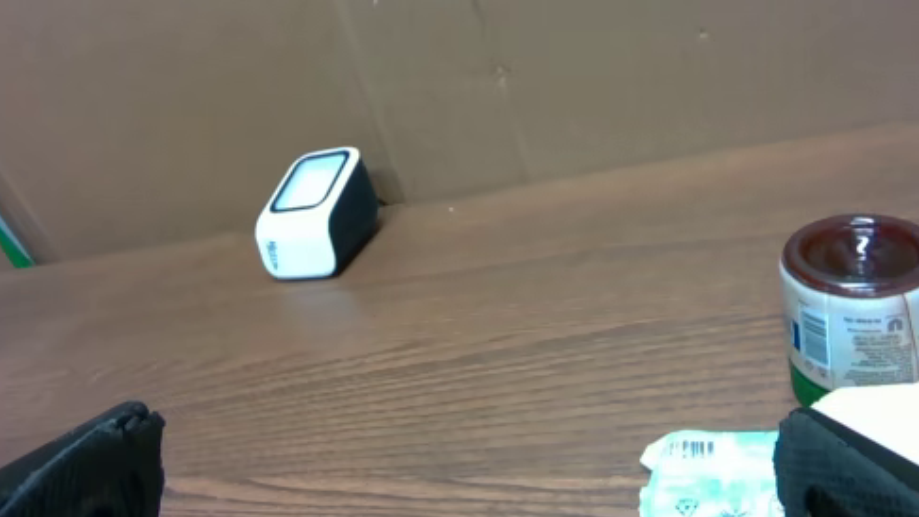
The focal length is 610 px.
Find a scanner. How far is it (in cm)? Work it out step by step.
Pixel: (314, 216)
Opposite edges: (255, 237), (377, 196)
Apparent size = √((377 − 255)² + (237 − 196)²) = 129 px
Real size ≈ 12.7 cm
Depth = focal length × real size / apparent size = 610 × 12.7 / 129 = 60.1 cm
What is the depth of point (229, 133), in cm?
73.0
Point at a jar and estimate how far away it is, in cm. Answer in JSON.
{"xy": [863, 308], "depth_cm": 25.0}
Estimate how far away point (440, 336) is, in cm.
45.0
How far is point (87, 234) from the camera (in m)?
0.888
